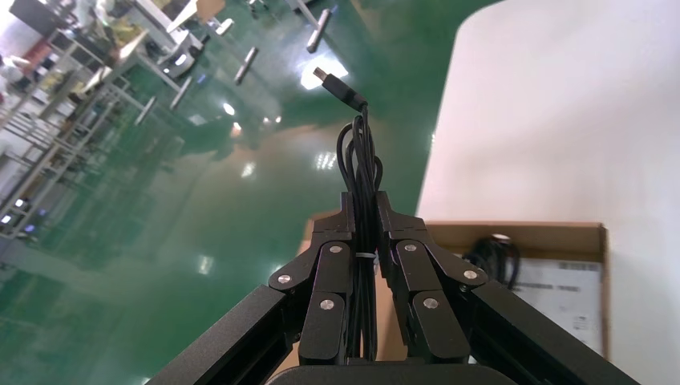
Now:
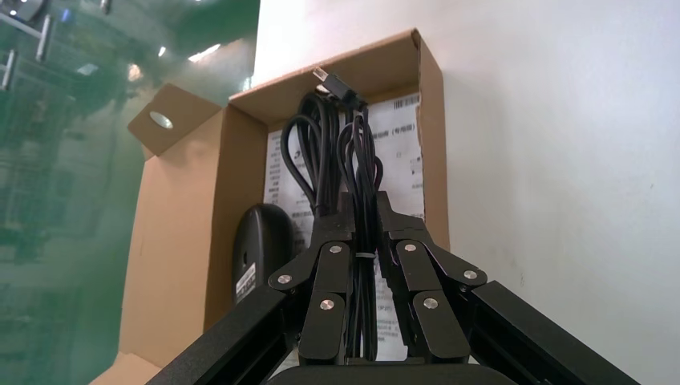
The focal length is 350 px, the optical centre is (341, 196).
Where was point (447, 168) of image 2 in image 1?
[611, 334]
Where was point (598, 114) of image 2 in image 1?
out of view
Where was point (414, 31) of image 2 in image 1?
[600, 225]
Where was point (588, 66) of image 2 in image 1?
out of view
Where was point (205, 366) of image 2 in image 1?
on the gripper
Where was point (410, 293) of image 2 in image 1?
on the gripper
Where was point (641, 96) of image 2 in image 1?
out of view
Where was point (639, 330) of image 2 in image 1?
out of view
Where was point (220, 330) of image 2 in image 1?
on the gripper
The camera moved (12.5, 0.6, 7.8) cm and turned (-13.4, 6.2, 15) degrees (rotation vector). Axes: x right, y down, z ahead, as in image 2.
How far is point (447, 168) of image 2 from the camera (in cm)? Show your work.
Match in image 1: (611, 334)
Lens distortion: small
With the camera's turn undone = (611, 334) rotated by (13.4, -6.2, -15) degrees = (560, 180)
Shift in x = 560 − 447 = 113 px
Pixels from centre = 560 − 341 = 219 px
Depth = (focal length × move right − pixels from centre × move ahead) / shift = (350 × 12.5 − 219 × 7.8) / 113 = (4375 − 1708.2) / 113 = 2666.8 / 113 = 23.6 cm
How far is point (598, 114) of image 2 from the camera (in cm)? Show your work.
Match in image 1: out of view, so can't triangulate
Estimated depth ≈ 18.9 cm
